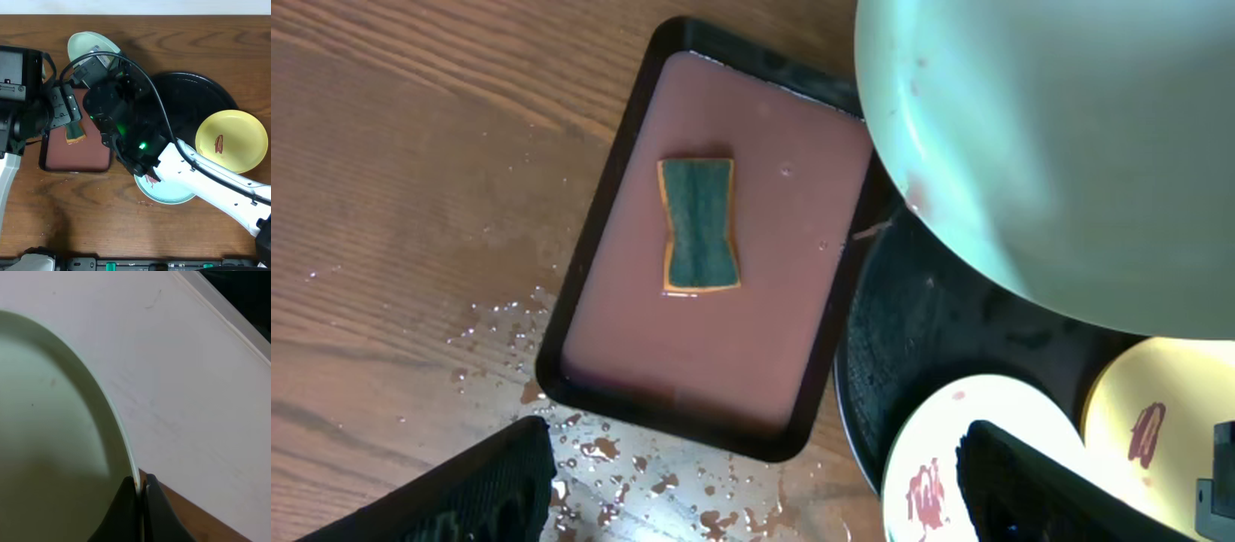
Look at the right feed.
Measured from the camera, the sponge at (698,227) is 35 centimeters away.
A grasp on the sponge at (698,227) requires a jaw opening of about 4 centimeters.
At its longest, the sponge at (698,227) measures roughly 9 centimeters.
